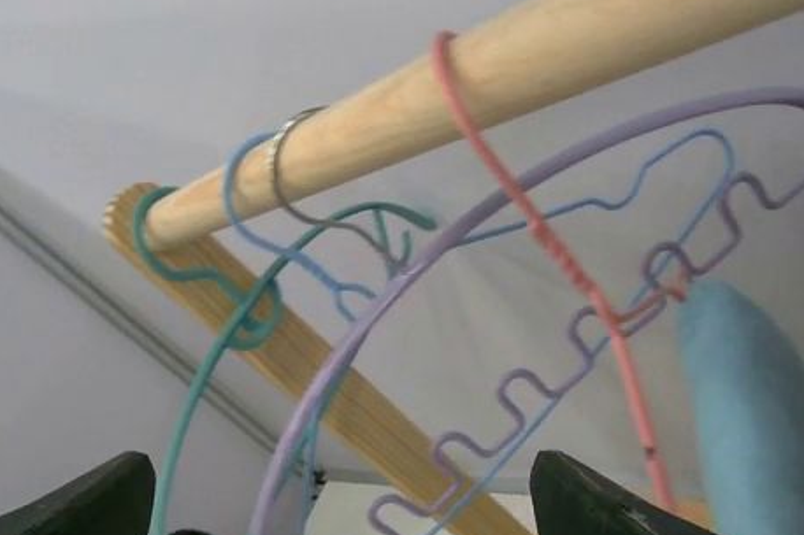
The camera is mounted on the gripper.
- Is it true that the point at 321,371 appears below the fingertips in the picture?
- No.
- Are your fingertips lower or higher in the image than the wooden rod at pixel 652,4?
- In the image, the fingertips appear lower than the wooden rod at pixel 652,4.
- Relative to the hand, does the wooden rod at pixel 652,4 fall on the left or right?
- Confirmed: right.
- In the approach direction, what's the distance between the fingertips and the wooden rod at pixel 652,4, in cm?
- About 8.4 cm along the axis.
